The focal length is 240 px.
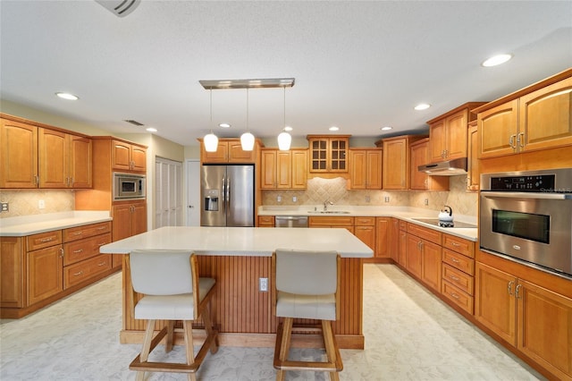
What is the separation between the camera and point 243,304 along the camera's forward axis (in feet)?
6.68

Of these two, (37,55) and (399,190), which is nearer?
(37,55)

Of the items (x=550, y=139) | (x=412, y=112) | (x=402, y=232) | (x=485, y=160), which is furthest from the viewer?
(x=402, y=232)

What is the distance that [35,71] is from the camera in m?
2.04

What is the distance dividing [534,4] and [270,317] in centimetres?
268

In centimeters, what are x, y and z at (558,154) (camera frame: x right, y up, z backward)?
(189, 25, -164)

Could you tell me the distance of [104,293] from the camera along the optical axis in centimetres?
300

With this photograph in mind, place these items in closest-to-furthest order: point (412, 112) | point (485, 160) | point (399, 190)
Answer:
point (485, 160) < point (412, 112) < point (399, 190)

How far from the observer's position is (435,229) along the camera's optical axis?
2873 mm

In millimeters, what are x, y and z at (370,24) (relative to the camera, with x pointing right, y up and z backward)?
(519, 1018, -1450)

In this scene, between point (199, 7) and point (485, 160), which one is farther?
point (485, 160)

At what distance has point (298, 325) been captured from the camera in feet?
6.61

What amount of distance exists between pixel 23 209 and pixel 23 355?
1919 mm

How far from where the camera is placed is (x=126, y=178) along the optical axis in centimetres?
387

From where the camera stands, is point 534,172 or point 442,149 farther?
point 442,149

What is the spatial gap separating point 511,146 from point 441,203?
6.90 ft

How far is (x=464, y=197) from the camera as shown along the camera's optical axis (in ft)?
10.9

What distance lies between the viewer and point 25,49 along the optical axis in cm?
173

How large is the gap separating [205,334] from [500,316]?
2.53 metres

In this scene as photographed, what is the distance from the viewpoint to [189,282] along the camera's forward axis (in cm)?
153

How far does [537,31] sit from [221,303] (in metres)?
2.98

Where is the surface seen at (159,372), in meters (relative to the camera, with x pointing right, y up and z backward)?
(-0.90, -1.30, -1.68)

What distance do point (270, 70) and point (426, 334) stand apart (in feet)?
9.15
